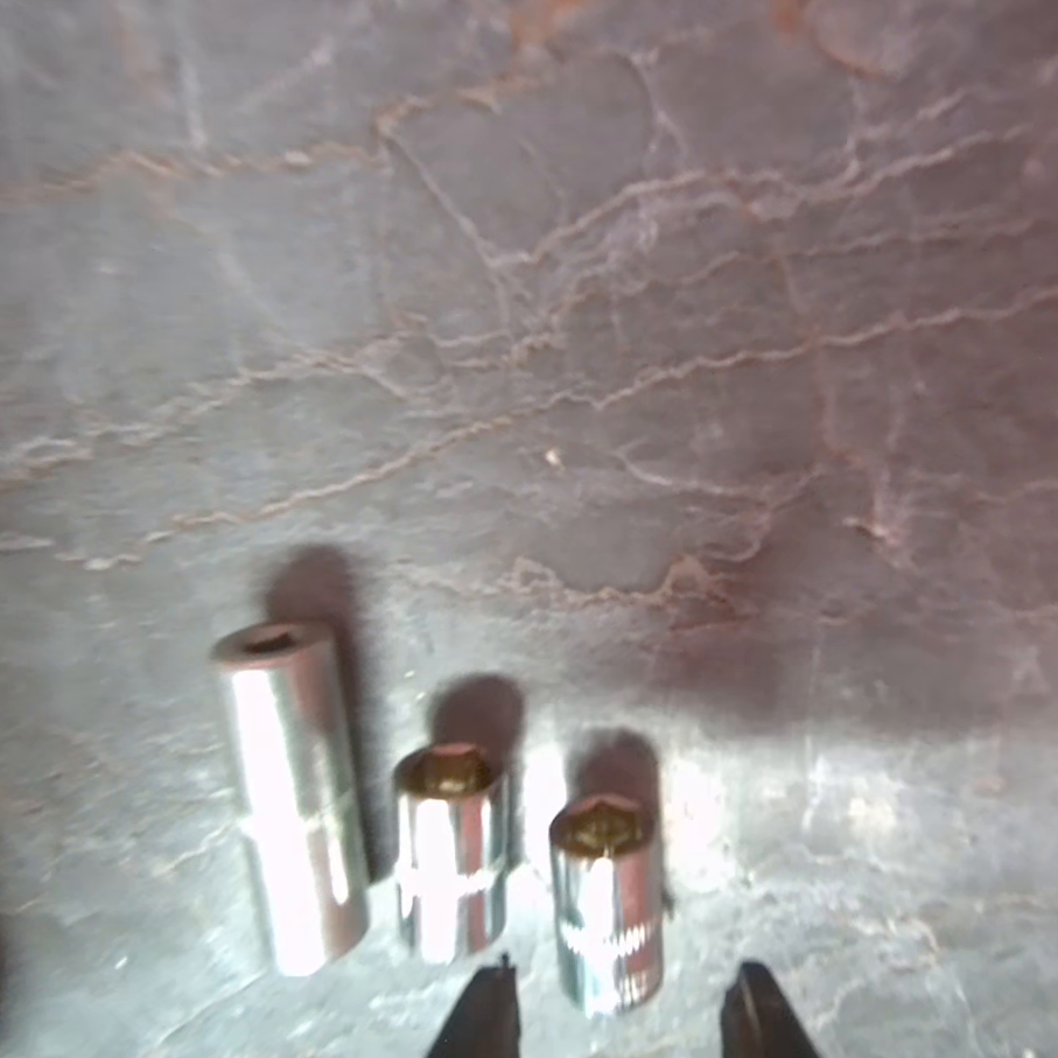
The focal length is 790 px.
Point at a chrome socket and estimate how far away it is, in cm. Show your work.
Location: (277, 661)
Opposite edges: (269, 624), (326, 964)
Size in the image = √((326 - 269)² + (964 - 624)²) = 345 px
Actual size ≈ 4.9 cm
Depth = focal length · actual size / size in the image = 790 · 4.9 / 345 = 11.2 cm
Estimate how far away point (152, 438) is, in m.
0.115
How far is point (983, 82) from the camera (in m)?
0.097
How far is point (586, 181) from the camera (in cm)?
10.2
